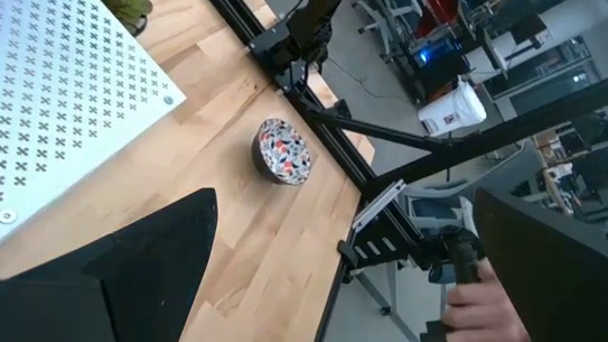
Distance from the claw tips to the white perforated box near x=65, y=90 is estimated at 30 cm.
